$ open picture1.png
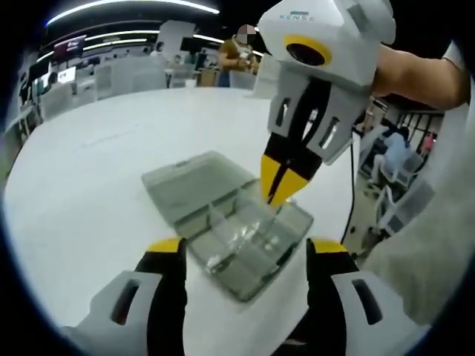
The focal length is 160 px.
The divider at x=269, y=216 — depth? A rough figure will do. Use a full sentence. The estimated depth of the divider at x=269, y=216 from the camera is 262 mm.
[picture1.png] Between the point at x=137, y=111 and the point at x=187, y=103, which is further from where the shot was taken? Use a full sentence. Of the point at x=187, y=103 and the point at x=137, y=111, the more distant from the viewpoint is the point at x=187, y=103.
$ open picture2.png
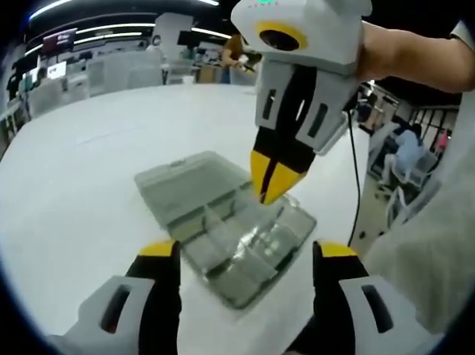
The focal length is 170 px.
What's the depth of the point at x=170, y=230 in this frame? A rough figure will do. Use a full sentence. Along the camera's viewing axis, the point at x=170, y=230 is 170 mm out.
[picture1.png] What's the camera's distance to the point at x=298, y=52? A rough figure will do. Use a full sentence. The point at x=298, y=52 lies at roughly 66 mm from the camera.
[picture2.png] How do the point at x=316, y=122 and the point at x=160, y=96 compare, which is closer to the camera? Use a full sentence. Checking the point at x=316, y=122 against the point at x=160, y=96, the one with less depth is the point at x=316, y=122.
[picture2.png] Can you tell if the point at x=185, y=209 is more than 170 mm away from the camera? yes
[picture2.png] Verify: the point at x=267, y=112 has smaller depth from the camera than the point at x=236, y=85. yes
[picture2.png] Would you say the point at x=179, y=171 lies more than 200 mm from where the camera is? yes
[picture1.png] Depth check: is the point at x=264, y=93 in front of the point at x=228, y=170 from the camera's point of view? no
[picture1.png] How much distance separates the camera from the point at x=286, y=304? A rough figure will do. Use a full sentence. Seen from the camera, the point at x=286, y=304 lies at a depth of 146 mm.
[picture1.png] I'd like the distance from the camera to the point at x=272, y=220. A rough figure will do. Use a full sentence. From the lens, the point at x=272, y=220 is about 258 mm away.
